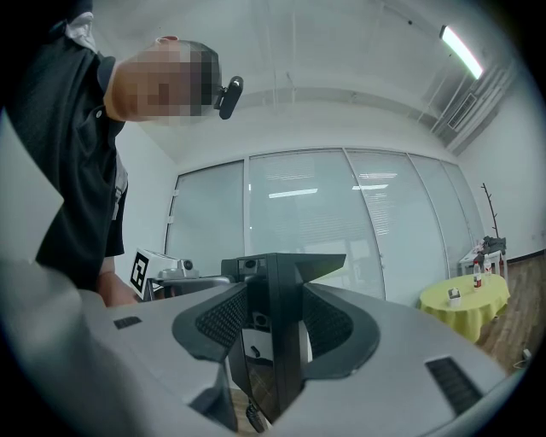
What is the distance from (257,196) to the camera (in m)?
1.162

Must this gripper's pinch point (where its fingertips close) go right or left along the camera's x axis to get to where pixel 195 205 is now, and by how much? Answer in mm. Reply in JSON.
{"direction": "left", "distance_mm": 800}

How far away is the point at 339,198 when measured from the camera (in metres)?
1.090

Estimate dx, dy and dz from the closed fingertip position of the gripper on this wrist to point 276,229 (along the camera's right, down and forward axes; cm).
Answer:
(2.8, 3.3, 94.7)

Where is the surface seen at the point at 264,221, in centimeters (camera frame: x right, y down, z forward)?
(-8.7, 2.3, 108.1)

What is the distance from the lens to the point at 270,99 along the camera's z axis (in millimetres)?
1542

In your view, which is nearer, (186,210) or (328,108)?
(186,210)

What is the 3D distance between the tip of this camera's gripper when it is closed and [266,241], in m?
0.932

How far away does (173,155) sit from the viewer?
129.3 centimetres

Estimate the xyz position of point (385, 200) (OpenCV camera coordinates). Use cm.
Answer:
(108.4, -18.2, 103.0)

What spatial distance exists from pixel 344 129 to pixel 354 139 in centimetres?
21.7

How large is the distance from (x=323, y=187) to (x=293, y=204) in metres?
0.336

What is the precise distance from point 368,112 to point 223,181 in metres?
2.503

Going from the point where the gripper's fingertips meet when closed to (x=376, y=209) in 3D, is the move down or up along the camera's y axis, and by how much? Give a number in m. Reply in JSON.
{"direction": "up", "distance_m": 0.138}

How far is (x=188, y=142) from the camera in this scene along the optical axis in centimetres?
155.2

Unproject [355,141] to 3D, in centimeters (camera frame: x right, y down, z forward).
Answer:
(98.0, -93.8, 127.5)

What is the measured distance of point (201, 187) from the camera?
4.160 ft

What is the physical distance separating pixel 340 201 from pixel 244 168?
993 mm

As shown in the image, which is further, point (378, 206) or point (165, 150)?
point (165, 150)

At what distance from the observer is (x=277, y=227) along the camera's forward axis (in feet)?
3.474

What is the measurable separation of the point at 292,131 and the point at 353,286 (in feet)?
5.740

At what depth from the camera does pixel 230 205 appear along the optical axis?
1162mm

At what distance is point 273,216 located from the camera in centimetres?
109.1

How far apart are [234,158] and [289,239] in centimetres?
105.4

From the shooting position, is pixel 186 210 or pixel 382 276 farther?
pixel 186 210

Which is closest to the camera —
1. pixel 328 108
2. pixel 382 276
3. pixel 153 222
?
pixel 382 276

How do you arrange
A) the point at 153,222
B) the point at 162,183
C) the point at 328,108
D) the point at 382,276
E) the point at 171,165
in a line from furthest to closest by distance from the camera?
the point at 328,108, the point at 171,165, the point at 162,183, the point at 153,222, the point at 382,276
